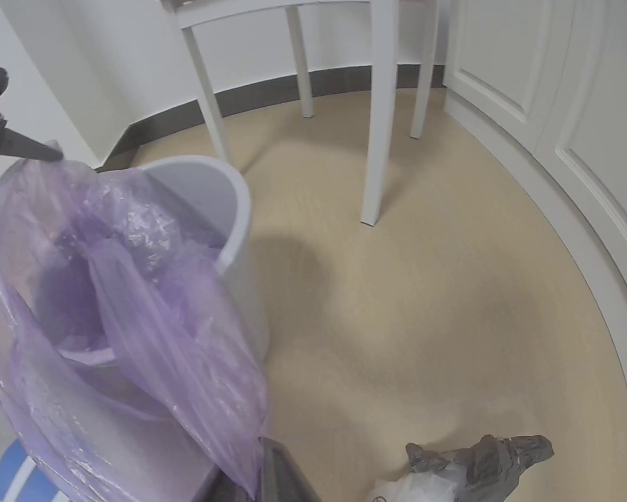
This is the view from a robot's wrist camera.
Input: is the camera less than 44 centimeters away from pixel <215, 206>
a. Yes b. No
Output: a.
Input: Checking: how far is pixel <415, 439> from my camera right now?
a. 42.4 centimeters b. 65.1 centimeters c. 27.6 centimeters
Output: c.
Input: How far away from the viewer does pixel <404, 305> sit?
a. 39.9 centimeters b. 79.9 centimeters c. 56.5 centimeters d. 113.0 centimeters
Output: a.
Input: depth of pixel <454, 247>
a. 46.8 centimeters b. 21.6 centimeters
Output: a.
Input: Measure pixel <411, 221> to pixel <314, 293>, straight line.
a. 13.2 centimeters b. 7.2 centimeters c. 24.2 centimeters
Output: c.
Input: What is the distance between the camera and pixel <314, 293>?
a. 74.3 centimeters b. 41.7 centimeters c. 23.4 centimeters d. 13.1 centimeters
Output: b.
